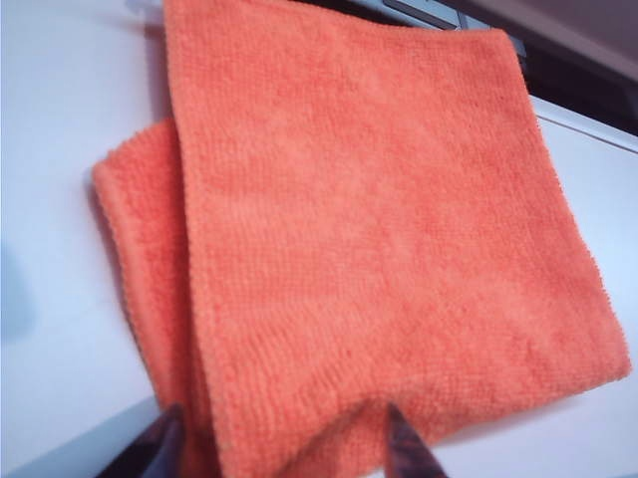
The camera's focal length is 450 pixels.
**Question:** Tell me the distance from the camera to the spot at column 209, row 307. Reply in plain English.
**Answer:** Estimated at 4 inches.

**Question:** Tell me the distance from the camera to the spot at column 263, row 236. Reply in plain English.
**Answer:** Estimated at 5 inches.

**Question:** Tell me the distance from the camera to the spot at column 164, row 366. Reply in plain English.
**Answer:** Estimated at 4 inches.

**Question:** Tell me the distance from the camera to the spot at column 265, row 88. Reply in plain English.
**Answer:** Estimated at 6 inches.

